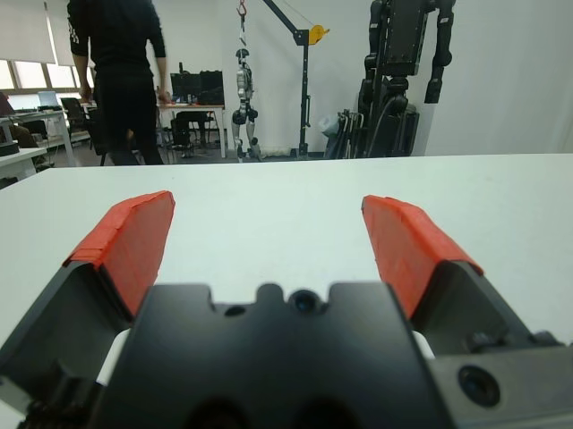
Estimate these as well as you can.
depth order pixel (475,121) vs pixel (566,277) - farther	pixel (475,121)
estimated 3D distance, pixel (533,18) to pixel (187,244)	2.87 m
camera range to pixel (296,285)	0.26 m
farther item, pixel (337,29) vs pixel (380,20)	pixel (337,29)
